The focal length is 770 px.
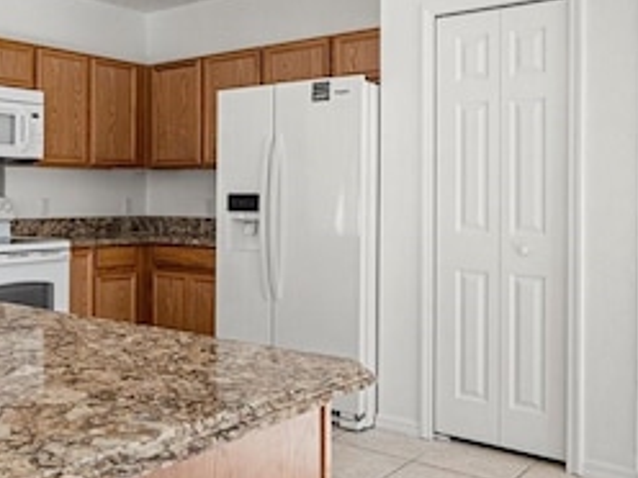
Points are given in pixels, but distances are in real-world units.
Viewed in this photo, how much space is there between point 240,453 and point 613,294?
102 inches

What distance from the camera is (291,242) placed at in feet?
13.3

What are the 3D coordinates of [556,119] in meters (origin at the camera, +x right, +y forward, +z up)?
(0.96, 3.49, 0.51)

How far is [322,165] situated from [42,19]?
236 cm

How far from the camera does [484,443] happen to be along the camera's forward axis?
3.75 m

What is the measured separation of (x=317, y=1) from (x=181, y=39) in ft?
3.86

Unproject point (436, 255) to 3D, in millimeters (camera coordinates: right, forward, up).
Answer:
(508, 3782, -68)

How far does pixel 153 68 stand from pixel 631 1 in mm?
3085

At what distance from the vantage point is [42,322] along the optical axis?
4.91 ft

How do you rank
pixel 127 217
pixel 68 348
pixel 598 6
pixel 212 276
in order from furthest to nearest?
pixel 127 217, pixel 212 276, pixel 598 6, pixel 68 348

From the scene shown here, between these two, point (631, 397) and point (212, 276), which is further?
point (212, 276)

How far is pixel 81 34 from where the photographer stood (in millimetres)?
5173

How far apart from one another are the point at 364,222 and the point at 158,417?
303 cm

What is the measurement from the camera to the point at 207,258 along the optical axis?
15.3 feet

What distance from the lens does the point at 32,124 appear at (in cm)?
428

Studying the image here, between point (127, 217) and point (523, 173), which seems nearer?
point (523, 173)

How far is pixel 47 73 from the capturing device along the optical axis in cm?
450

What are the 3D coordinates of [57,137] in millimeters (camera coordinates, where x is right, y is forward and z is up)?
(-1632, 4600, 634)

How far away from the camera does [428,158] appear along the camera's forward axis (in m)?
3.75

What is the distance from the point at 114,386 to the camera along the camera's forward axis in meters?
1.01

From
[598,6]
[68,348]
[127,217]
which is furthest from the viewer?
[127,217]

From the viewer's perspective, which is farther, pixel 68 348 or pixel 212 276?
pixel 212 276

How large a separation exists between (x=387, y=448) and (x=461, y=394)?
42cm
